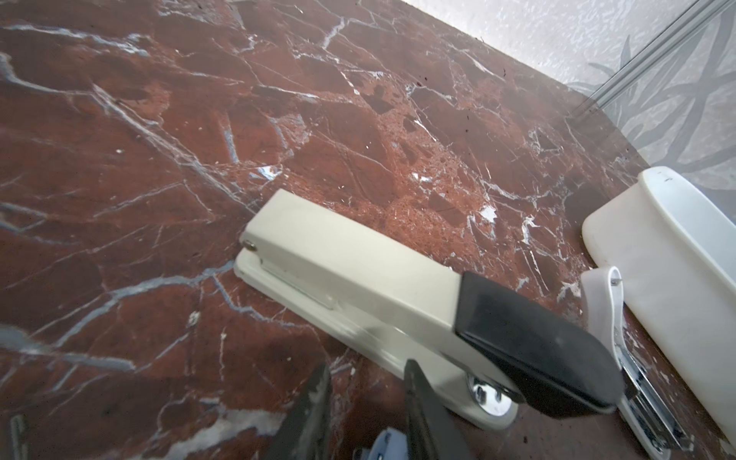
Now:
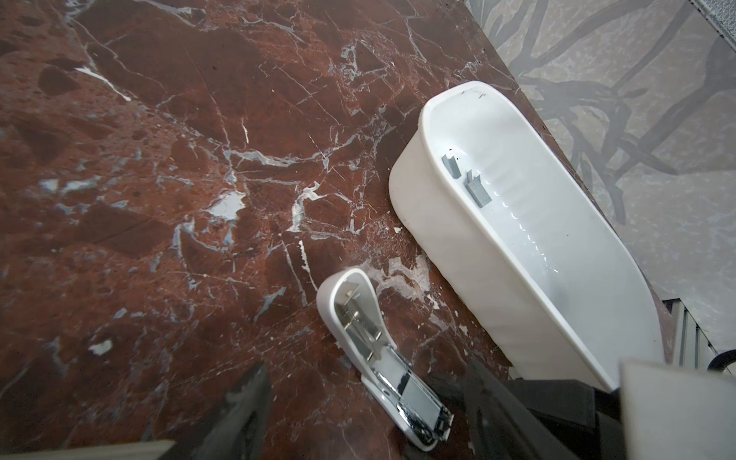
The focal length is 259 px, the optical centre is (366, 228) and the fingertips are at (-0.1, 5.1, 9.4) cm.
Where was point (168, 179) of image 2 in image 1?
[458, 188]
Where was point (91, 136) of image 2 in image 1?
[425, 155]
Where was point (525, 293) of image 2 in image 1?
out of view
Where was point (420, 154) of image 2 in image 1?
[637, 202]
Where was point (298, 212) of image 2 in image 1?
[525, 231]
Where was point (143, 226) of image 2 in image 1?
[453, 210]
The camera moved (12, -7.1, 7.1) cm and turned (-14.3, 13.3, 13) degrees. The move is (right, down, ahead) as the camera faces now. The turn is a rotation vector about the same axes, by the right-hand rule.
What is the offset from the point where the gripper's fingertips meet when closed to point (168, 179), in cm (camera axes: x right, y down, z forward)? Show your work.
In image 1: (458, 188)
Lens distortion: small
With the camera's turn undone = (458, 188) rotated by (14.3, -13.3, -13) degrees = (380, 108)
Shift in x = 380 − 168 = 212 px
Pixels from centre = 380 − 366 = 14 px
Depth = (focal length × move right − pixels from centre × move ahead) / shift = (259 × 12 − 14 × 7.1) / 212 = (3108 − 99.4) / 212 = 3008.6 / 212 = 14.2 cm
Right of the camera ≈ -10.9 cm
Down from the camera ≈ -2.5 cm
Offset = (right, down, depth) − fingertips = (-10.9, -2.5, 14.2) − (-0.1, 5.1, 9.4) = (-10.8, -7.6, 4.8) cm
Between the fingers? no
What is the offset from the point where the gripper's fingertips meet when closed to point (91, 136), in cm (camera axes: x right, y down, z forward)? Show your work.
In image 1: (425, 155)
Lens distortion: small
With the camera's turn undone = (425, 155) rotated by (14.3, -13.3, -13) degrees = (340, 75)
Shift in x = 340 − 91 = 249 px
Pixels from centre = 340 − 366 = -26 px
Depth = (focal length × move right − pixels from centre × move ahead) / shift = (259 × 12 − (-26) × 7.1) / 249 = (3108 − (-184.6)) / 249 = 3292.6 / 249 = 13.2 cm
Right of the camera ≈ -14.1 cm
Down from the camera ≈ -4.5 cm
Offset = (right, down, depth) − fingertips = (-14.1, -4.5, 13.2) − (-0.1, 5.1, 9.4) = (-14.0, -9.6, 3.8) cm
Between the fingers? no
